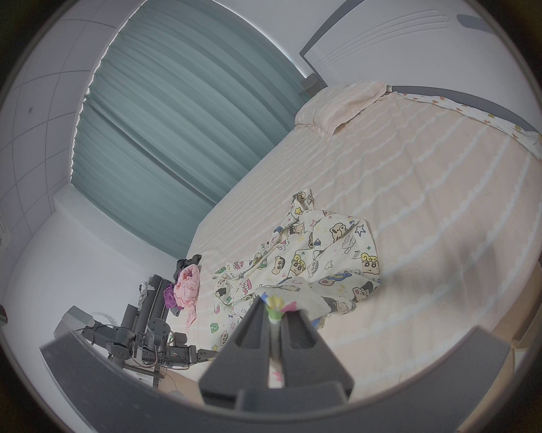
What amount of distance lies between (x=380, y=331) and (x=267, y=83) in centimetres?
176.6

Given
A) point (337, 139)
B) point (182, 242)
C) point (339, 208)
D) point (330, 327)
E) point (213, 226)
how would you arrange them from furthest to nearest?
point (182, 242)
point (213, 226)
point (337, 139)
point (339, 208)
point (330, 327)

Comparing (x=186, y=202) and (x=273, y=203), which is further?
(x=186, y=202)

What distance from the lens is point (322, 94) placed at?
32.63 inches

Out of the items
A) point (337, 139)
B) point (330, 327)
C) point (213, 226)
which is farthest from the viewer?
point (213, 226)

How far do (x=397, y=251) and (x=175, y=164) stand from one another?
6.424 feet

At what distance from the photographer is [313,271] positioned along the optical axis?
0.310m

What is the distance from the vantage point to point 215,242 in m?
0.877

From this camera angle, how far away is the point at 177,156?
141.2 centimetres

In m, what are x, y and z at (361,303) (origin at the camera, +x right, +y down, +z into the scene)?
(0.150, 0.144, 0.198)

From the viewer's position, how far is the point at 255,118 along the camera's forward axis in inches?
51.31

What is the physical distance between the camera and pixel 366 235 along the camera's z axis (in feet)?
0.846

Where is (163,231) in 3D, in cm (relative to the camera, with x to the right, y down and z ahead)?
(-176.6, 24.2, 206.1)

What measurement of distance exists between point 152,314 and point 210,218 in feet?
6.085

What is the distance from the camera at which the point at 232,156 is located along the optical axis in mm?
1516

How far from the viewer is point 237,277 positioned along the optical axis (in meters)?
0.476

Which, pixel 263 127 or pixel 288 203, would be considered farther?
pixel 263 127

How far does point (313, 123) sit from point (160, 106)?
1.550 meters

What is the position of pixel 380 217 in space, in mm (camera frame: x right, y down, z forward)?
(225, 1, 258)

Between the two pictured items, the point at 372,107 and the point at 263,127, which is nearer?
the point at 372,107

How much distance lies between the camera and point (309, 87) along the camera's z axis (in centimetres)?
106.8

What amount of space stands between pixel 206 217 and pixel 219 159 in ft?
2.184

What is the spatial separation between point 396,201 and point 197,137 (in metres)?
1.709
